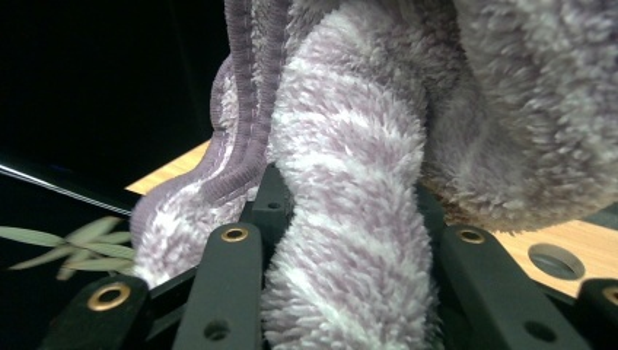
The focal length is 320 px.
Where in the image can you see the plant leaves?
(51, 241)

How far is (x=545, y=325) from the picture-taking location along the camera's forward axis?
5.0cm

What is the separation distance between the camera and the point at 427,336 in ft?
0.21

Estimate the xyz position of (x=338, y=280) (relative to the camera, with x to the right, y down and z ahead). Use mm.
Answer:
(6, 21, 63)

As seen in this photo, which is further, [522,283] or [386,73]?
[386,73]

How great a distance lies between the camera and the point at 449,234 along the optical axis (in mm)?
74

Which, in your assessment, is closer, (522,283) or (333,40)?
(522,283)

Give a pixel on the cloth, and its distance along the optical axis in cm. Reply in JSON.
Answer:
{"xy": [350, 219], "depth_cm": 6.9}

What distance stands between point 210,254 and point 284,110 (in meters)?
0.04

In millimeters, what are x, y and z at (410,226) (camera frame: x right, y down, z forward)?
(23, 12, 72)

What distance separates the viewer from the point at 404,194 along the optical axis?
7.6cm

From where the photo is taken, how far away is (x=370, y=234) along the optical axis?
0.222ft

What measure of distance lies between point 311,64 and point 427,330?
7.0 centimetres

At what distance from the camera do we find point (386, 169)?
2.99 inches

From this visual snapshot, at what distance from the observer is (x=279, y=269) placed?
6.8 cm

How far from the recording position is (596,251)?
1.117 ft

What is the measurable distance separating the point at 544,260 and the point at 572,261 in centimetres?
2.6
